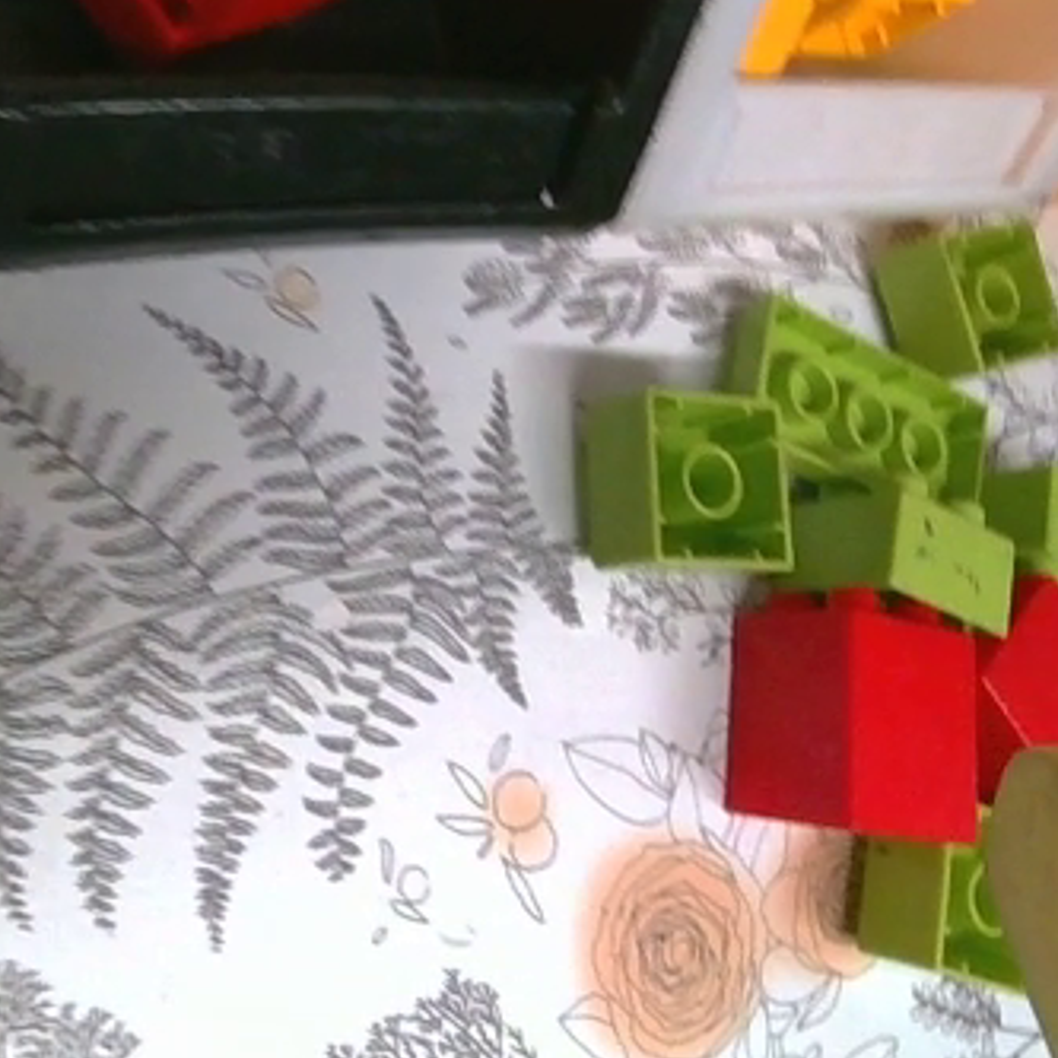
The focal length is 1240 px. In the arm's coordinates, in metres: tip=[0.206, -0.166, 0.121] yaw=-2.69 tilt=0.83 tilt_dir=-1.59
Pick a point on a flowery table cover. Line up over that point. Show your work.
Flowery table cover: pixel (119, 614)
Going straight down, the gripper lands at: (54, 759)
Error right in the image ≈ 0.010 m
Error up in the image ≈ 0.022 m
Image right, in the arm's axes = (cos(yaw), sin(yaw)) = (cos(-2.69), sin(-2.69)) = (-0.900, -0.436)
Image up, in the arm's axes = (-sin(yaw), cos(yaw)) = (0.436, -0.900)
Move = error right × image right + error up × image up = 0.010 × (-0.900, -0.436) + 0.022 × (0.436, -0.900) = (0.001, -0.024) m
Goal = tip + move = (0.206, -0.166) + (0.001, -0.024) = (0.207, -0.190) m
Length of the move = √(0.001² + (-0.024)²) = 0.024 m
Lined up already (within 0.02 m)? 0.024 ≥ 0.02, so no
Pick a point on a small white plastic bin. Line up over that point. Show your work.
Small white plastic bin: pixel (913, 138)
Going straight down, the gripper lands at: (54, 759)
Error right in the image ≈ 0.153 m
Error up in the image ≈ 0.115 m
Image right, in the arm's axes = (cos(yaw), sin(yaw)) = (cos(-2.69), sin(-2.69)) = (-0.900, -0.436)
Image up, in the arm's axes = (-sin(yaw), cos(yaw)) = (0.436, -0.900)
Move = error right × image right + error up × image up = 0.153 × (-0.900, -0.436) + 0.115 × (0.436, -0.900) = (-0.088, -0.170) m
Goal = tip + move = (0.206, -0.166) + (-0.088, -0.170) = (0.118, -0.336) m
Length of the move = √((-0.088)² + (-0.170)²) = 0.191 m
Lined up already (within 0.02 m)? 0.191 ≥ 0.02, so no
